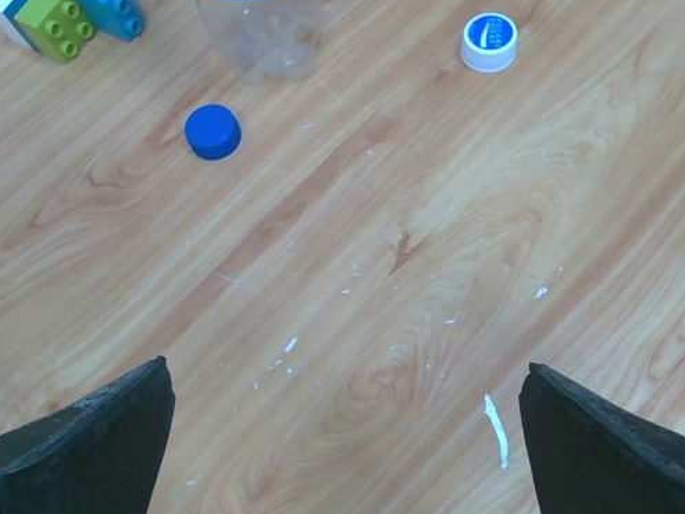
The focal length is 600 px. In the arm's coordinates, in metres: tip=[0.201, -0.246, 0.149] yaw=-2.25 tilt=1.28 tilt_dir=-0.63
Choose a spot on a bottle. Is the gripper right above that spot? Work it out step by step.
Bottle: at (257, 2)
Spot straight below the gripper: (388, 455)
Offset right in the image ≈ -0.056 m
Offset up in the image ≈ 0.209 m
Image right, in the arm's axes = (cos(yaw), sin(yaw)) = (cos(-2.25), sin(-2.25)) = (-0.628, -0.778)
Image up, in the arm's axes = (-sin(yaw), cos(yaw)) = (0.778, -0.628)
Move = offset right · image right + offset up · image up = -0.056 · (-0.628, -0.778) + 0.209 · (0.778, -0.628) = (0.198, -0.088) m
New position = tip + move = (0.201, -0.246) + (0.198, -0.088) = (0.399, -0.334) m
Distance to move = √(0.198² + (-0.088)²) = 0.217 m
Lined up (within 0.02 m)? 0.217 ≥ 0.02, so no
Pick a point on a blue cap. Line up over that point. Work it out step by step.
Blue cap: at (213, 125)
Spot straight below the gripper: (388, 455)
Offset right in the image ≈ -0.093 m
Offset up in the image ≈ 0.178 m
Image right, in the arm's axes = (cos(yaw), sin(yaw)) = (cos(-2.25), sin(-2.25)) = (-0.628, -0.778)
Image up, in the arm's axes = (-sin(yaw), cos(yaw)) = (0.778, -0.628)
Move = offset right · image right + offset up · image up = -0.093 · (-0.628, -0.778) + 0.178 · (0.778, -0.628) = (0.197, -0.039) m
New position = tip + move = (0.201, -0.246) + (0.197, -0.039) = (0.398, -0.285) m
Distance to move = √(0.197² + (-0.039)²) = 0.201 m
Lined up already (within 0.02 m)? 0.201 ≥ 0.02, so no
